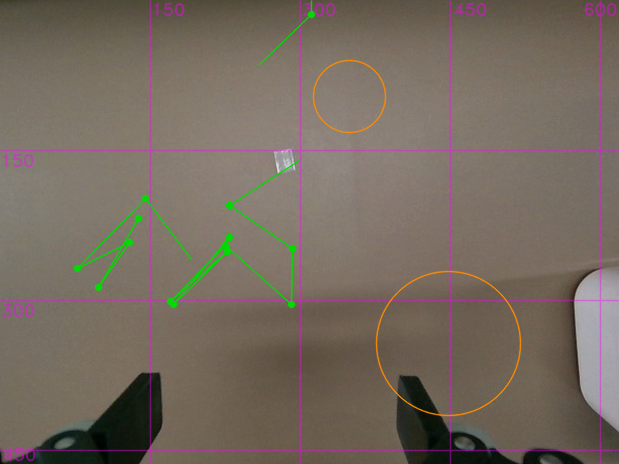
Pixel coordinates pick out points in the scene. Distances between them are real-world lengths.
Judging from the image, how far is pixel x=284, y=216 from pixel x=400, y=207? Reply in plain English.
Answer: Around 14.8 cm.
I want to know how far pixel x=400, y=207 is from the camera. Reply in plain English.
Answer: Pixel x=400, y=207 sits about 51.2 cm away.
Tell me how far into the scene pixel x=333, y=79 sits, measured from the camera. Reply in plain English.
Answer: That's 50.2 cm.
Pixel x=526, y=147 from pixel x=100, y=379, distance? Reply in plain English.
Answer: Looks like 63.6 cm.
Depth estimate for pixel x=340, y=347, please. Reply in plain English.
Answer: I'd say 53.0 cm.
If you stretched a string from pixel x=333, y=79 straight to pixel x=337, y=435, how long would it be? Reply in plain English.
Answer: Best guess: 47.2 cm.
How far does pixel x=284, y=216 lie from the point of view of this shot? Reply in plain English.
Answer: Maybe 51.7 cm.
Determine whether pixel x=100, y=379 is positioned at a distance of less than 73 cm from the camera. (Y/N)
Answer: Y
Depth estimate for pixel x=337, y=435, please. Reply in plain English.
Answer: That's 54.4 cm.
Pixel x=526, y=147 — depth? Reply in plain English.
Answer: Maybe 50.2 cm.
